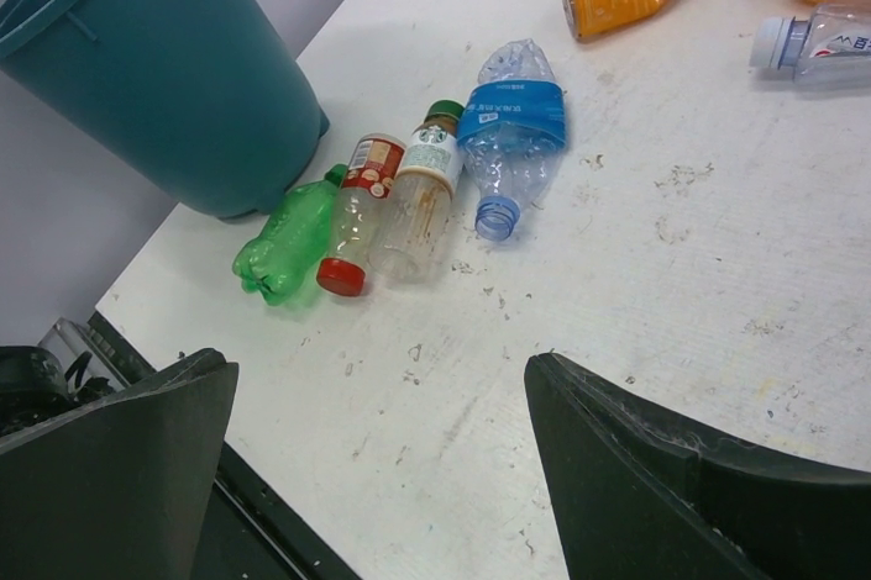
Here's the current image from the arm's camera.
Query: To back off from the green bottle seen at <274, 262>, should the gripper slide right or left?
Result: right
Query: Relative to the blue-labelled bottle seen at <514, 122>, is the green bottle seen at <274, 262> on the left or the right in the image?
Result: left
Query: Does the green bottle seen at <274, 262> need to move down or up in the image so that it reaches the blue-labelled bottle seen at <514, 122>?
Result: up
